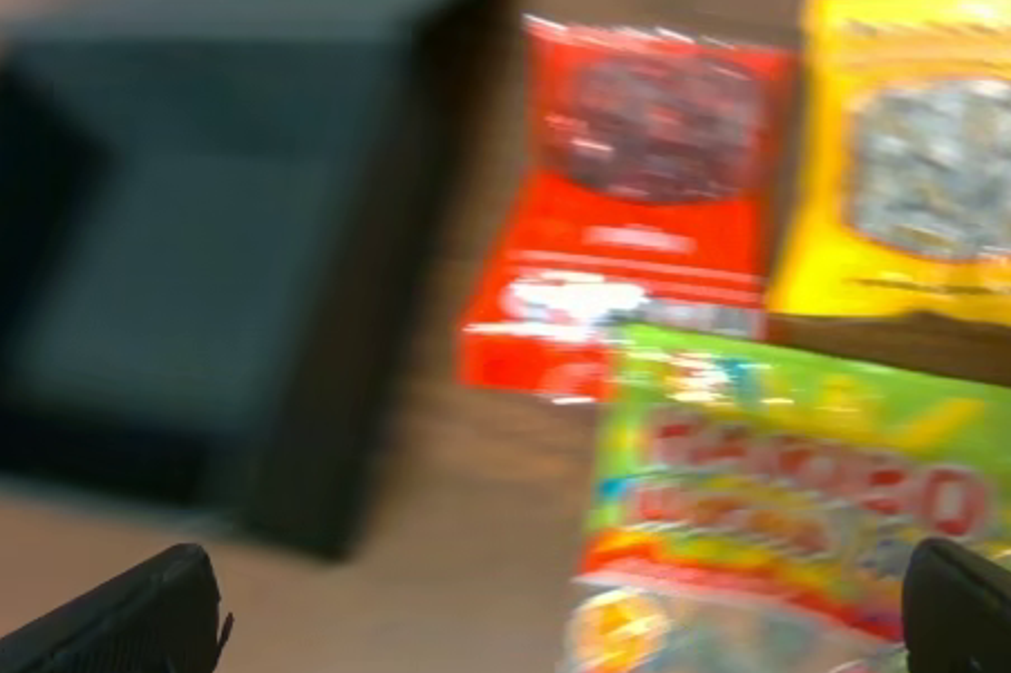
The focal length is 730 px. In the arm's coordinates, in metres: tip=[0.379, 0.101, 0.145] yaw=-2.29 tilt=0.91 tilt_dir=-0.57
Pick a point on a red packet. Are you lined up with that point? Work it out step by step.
Red packet: at (631, 242)
Where the gripper would land if it went straight down: (631, 659)
Offset right in the image ≈ 0.006 m
Offset up in the image ≈ 0.138 m
Image right, in the arm's axes = (cos(yaw), sin(yaw)) = (cos(-2.29), sin(-2.29)) = (-0.659, -0.752)
Image up, in the arm's axes = (-sin(yaw), cos(yaw)) = (0.752, -0.659)
Move = offset right × image right + offset up × image up = 0.006 × (-0.659, -0.752) + 0.138 × (0.752, -0.659) = (0.100, -0.095) m
Goal = tip + move = (0.379, 0.101) + (0.100, -0.095) = (0.479, 0.006) m
Length of the move = √(0.100² + (-0.095)²) = 0.138 m
Lined up (within 0.02 m)? 0.138 ≥ 0.02, so no
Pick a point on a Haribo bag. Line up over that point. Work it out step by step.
Haribo bag: at (790, 459)
Where the gripper would land if it went straight down: (631, 659)
Offset right in the image ≈ 0.054 m
Offset up in the image ≈ 0.059 m
Image right, in the arm's axes = (cos(yaw), sin(yaw)) = (cos(-2.29), sin(-2.29)) = (-0.659, -0.752)
Image up, in the arm's axes = (-sin(yaw), cos(yaw)) = (0.752, -0.659)
Move = offset right × image right + offset up × image up = 0.054 × (-0.659, -0.752) + 0.059 × (0.752, -0.659) = (0.009, -0.079) m
Goal = tip + move = (0.379, 0.101) + (0.009, -0.079) = (0.388, 0.022) m
Length of the move = √(0.009² + (-0.079)²) = 0.080 m
Lined up before moving (within 0.02 m)? 0.080 ≥ 0.02, so no
